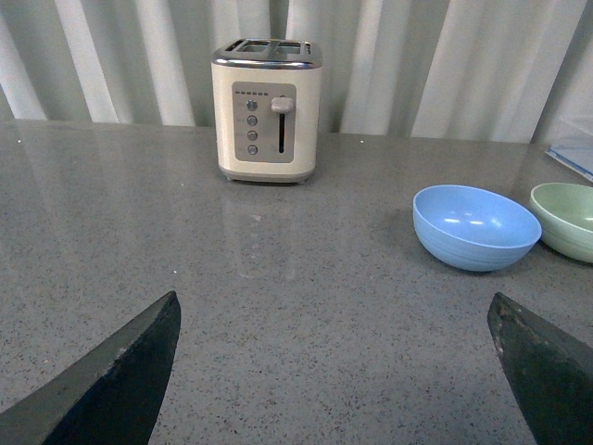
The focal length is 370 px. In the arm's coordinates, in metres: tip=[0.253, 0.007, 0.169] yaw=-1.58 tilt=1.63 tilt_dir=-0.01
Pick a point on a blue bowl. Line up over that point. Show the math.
Blue bowl: at (474, 229)
Spot straight below the gripper: below the picture
Gap right in the picture: about 0.214 m
Gap up in the picture: about 0.320 m
Picture right, in the arm's axes = (cos(yaw), sin(yaw)) = (cos(-1.58), sin(-1.58)) = (-0.009, -1.000)
Picture up, in the arm's axes = (-sin(yaw), cos(yaw)) = (1.000, -0.009)
Move = gap right * picture right + gap up * picture up = 0.214 * (-0.009, -1.000) + 0.320 * (1.000, -0.009) = (0.318, -0.217) m
Target = tip + move = (0.253, 0.007) + (0.318, -0.217) = (0.571, -0.210) m
Length of the move = sqrt(0.318^2 + (-0.217)^2) = 0.385 m
Lined up to begin with (within 0.02 m)? 0.385 >= 0.02, so no
